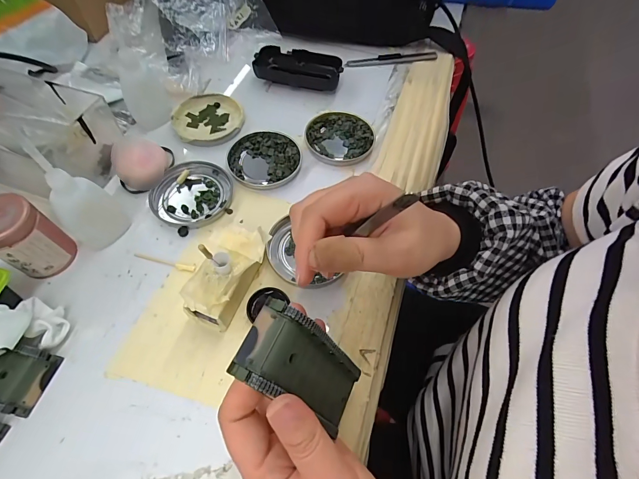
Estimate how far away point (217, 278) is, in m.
0.26
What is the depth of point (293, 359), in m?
0.18
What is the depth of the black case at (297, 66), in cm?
44.1
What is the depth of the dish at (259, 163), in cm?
37.0
